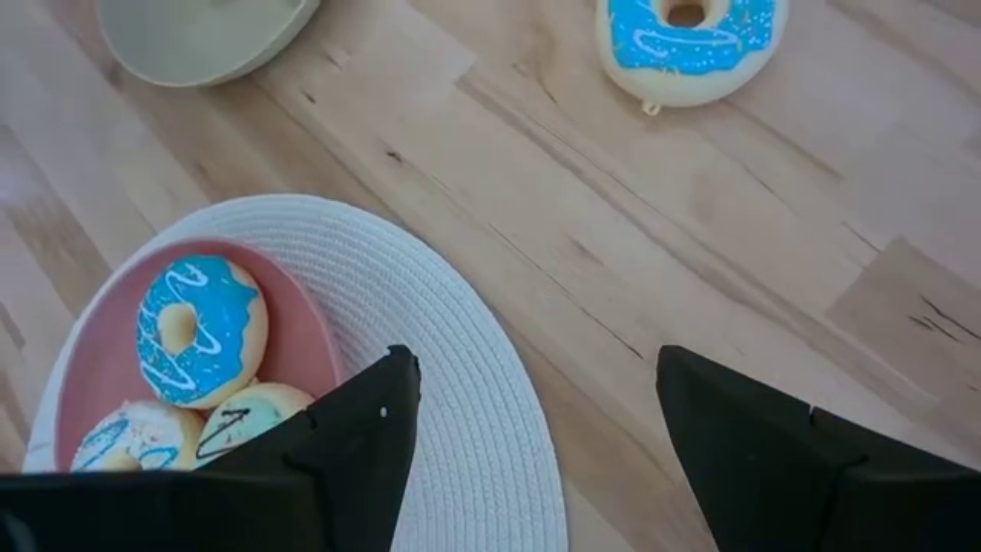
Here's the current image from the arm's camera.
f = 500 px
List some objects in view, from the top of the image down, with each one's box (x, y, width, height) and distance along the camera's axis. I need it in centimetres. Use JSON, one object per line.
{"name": "white frosted donut", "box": [596, 0, 192, 112], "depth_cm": 21.7}
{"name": "pale green bowl", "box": [97, 0, 223, 87], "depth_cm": 34.0}
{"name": "white woven placemat", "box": [25, 195, 542, 357], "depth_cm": 24.2}
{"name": "pink bowl", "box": [54, 239, 288, 232], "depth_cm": 30.4}
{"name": "white frosted donut", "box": [136, 255, 132, 153], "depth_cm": 25.8}
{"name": "white frosted donut", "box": [195, 383, 118, 83], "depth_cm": 24.5}
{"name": "white frosted donut", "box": [71, 402, 131, 69], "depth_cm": 26.5}

